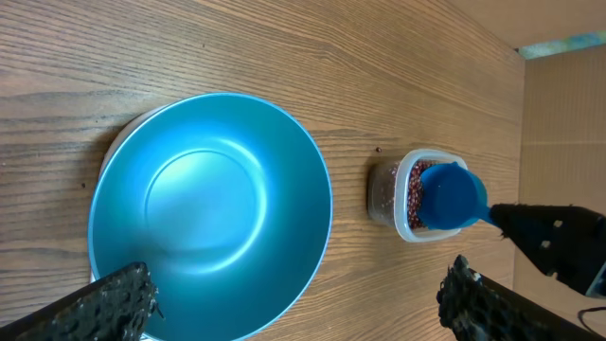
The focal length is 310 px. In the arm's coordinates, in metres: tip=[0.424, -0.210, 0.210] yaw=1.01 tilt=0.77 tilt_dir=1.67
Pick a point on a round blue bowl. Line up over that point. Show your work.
Round blue bowl: at (211, 206)
Going straight down, the gripper lands at: (160, 210)
Error right in the picture ≈ 0.041 m
Error up in the picture ≈ 0.001 m
Picture right, in the arm's axes = (cos(yaw), sin(yaw)) = (cos(1.01), sin(1.01)) = (0.532, 0.847)
Picture up, in the arm's axes = (-sin(yaw), cos(yaw)) = (-0.847, 0.532)
Move = error right × picture right + error up × picture up = 0.041 × (0.532, 0.847) + 0.001 × (-0.847, 0.532) = (0.021, 0.035) m
Target = tip + move = (0.424, -0.210) + (0.021, 0.035) = (0.445, -0.175) m
Distance to move = √(0.021² + 0.035²) = 0.041 m
Already lined up (within 0.02 m)? 0.041 ≥ 0.02, so no
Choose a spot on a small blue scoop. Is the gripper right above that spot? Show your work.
Small blue scoop: at (453, 204)
Going straight down, the gripper lands at: (160, 210)
Error right in the picture ≈ 0.329 m
Error up in the picture ≈ -0.010 m
Picture right, in the arm's axes = (cos(yaw), sin(yaw)) = (cos(1.01), sin(1.01)) = (0.532, 0.847)
Picture up, in the arm's axes = (-sin(yaw), cos(yaw)) = (-0.847, 0.532)
Move = error right × picture right + error up × picture up = 0.329 × (0.532, 0.847) + (-0.010) × (-0.847, 0.532) = (0.183, 0.273) m
Target = tip + move = (0.424, -0.210) + (0.183, 0.273) = (0.607, 0.063) m
Distance to move = √(0.183² + 0.273²) = 0.329 m
Lined up (within 0.02 m)? 0.329 ≥ 0.02, so no
